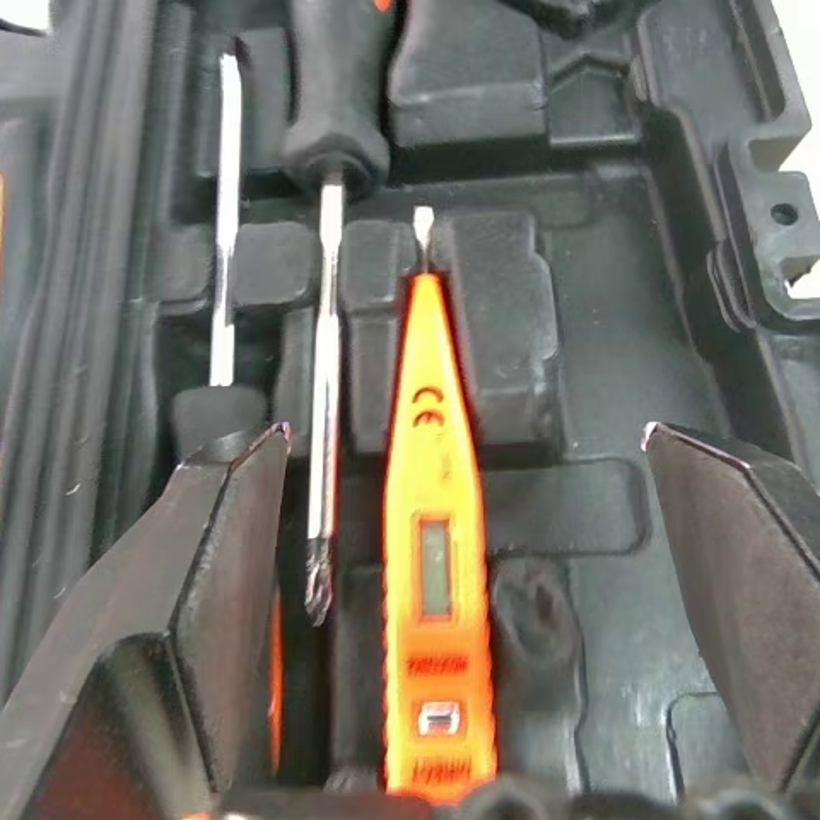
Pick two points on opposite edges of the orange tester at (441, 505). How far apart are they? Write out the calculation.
Real size ~ 1.6 cm
Edges: (385, 507), (482, 505)
Size in the image = sqrt((482 - 385)**2 + (507 - 505)**2) = 97 px
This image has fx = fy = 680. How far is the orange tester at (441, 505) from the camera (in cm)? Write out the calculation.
Distance from the camera = focal length * real size / size in the image = 680 * 1.6 / 97 = 11.2 cm
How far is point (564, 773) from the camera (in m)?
0.10
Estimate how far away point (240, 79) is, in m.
0.16
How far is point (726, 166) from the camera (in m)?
0.13
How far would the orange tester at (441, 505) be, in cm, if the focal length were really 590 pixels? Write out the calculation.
Distance from the camera = focal length * real size / size in the image = 590 * 1.6 / 97 = 9.7 cm
